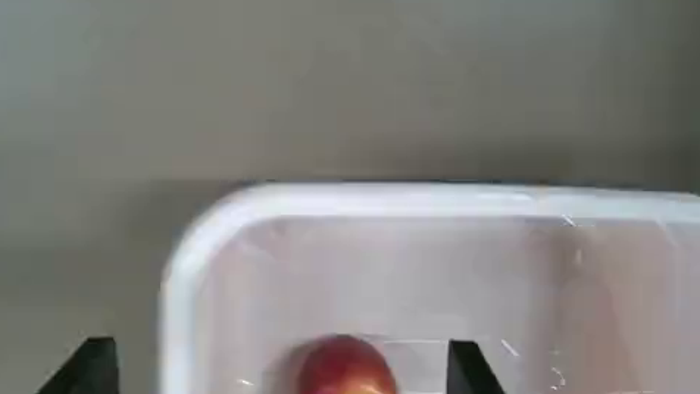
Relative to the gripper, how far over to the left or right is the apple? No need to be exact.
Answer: right 26 mm
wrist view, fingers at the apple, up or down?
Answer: down
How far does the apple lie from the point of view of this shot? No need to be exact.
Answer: about 376 mm
